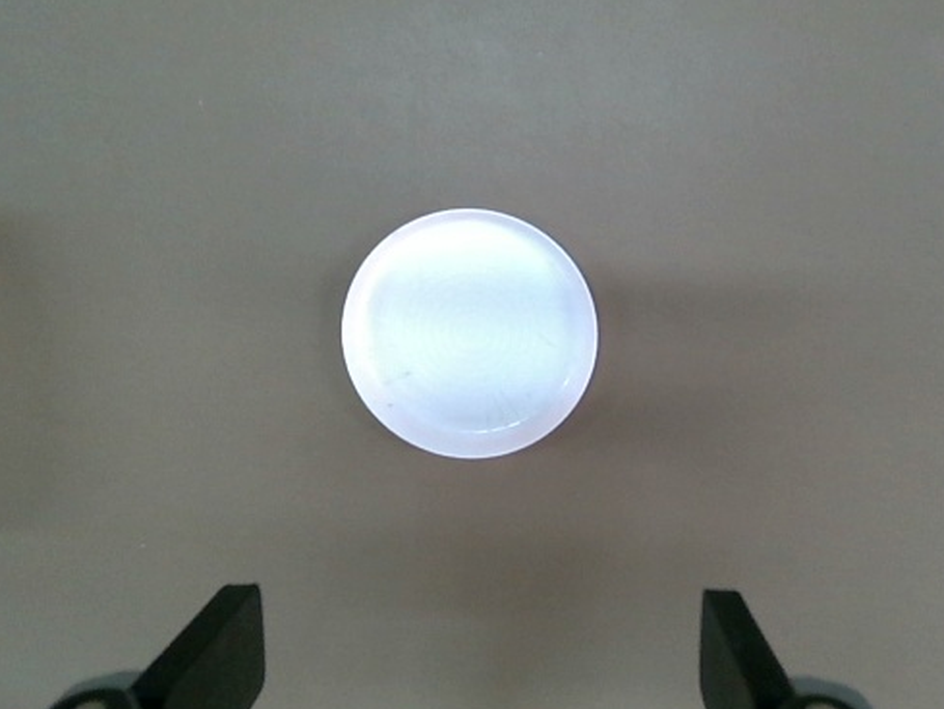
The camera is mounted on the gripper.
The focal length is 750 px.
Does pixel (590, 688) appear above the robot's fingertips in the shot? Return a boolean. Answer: false
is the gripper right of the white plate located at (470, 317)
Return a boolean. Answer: true
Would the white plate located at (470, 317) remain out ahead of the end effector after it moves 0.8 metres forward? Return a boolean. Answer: false
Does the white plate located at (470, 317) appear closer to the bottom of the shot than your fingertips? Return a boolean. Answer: false
